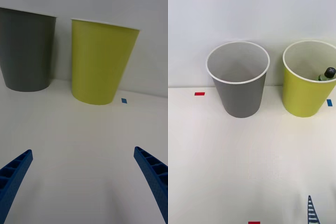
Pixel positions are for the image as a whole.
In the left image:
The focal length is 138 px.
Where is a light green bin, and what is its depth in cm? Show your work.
Position in the image: (99, 63)
Endpoints: (94, 104), (105, 24)
Size in pixels = √((105 - 94)² + (104 - 24)²) = 81 px
Physical size ≈ 22.7 cm
Depth = focal length · physical size / size in pixels = 138 · 22.7 / 81 = 38.7 cm
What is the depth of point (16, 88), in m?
0.458
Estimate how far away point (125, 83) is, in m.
0.600
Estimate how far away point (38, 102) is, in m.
0.424
